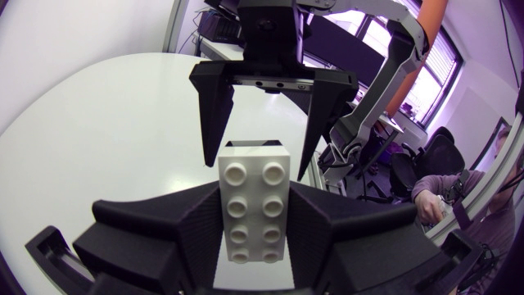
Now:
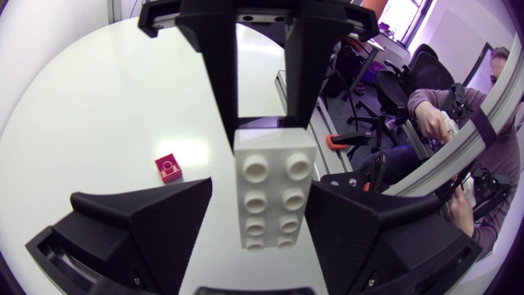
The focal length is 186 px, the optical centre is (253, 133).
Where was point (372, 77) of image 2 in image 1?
[387, 158]
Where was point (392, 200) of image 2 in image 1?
on the gripper
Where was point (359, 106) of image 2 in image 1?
[369, 186]
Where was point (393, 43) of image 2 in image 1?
[413, 125]
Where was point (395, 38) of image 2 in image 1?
[415, 119]
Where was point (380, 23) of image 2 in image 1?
[403, 103]
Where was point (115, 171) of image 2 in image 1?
hidden
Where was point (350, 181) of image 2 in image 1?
hidden
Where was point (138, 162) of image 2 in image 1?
hidden
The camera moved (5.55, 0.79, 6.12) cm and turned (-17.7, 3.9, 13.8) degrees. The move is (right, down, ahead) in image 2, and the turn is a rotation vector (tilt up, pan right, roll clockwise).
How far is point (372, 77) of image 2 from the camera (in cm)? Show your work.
Same point in image 1: (387, 158)
Lens distortion: too large to triangulate
Estimated depth ≈ 203.9 cm
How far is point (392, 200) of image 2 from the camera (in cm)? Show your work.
Same point in image 1: it moves with the camera, so can't triangulate
Estimated depth ≈ 5.1 cm
